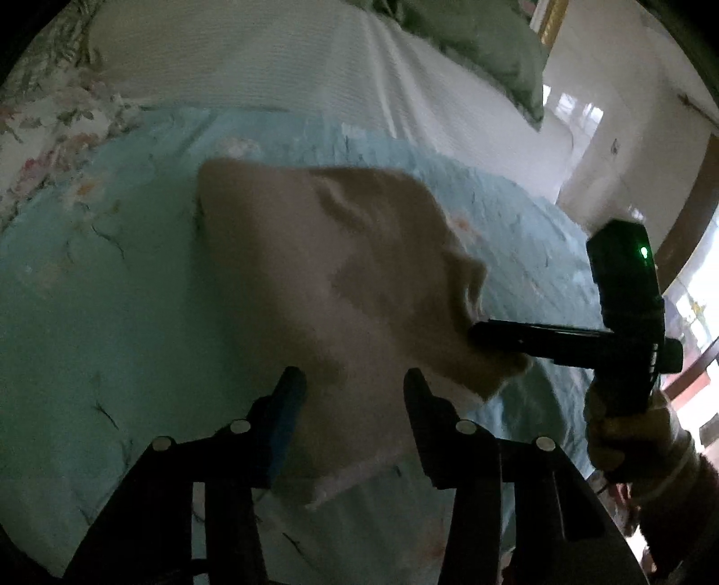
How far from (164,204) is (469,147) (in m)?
0.699

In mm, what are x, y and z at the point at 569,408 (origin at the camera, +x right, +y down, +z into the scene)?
(211, 106, 195)

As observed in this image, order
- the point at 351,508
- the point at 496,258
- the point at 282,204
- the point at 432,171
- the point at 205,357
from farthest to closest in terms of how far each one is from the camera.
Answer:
1. the point at 432,171
2. the point at 496,258
3. the point at 282,204
4. the point at 205,357
5. the point at 351,508

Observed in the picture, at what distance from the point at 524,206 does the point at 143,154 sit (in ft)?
2.630

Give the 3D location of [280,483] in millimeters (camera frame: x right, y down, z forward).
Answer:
(-40, 100, 124)

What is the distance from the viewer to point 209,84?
1.266ft

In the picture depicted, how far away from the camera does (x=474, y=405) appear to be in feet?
0.566

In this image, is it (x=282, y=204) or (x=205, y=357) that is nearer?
(x=205, y=357)

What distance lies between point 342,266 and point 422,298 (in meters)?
0.067

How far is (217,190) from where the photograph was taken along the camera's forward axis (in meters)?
0.222

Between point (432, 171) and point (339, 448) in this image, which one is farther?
point (432, 171)

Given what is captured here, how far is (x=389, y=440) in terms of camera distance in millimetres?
145

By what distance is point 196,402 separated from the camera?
0.456 feet

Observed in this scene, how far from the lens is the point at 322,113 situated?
0.492 m

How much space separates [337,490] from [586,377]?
0.288m

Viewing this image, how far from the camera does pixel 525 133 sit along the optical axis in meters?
0.618

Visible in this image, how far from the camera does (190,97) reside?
0.394m
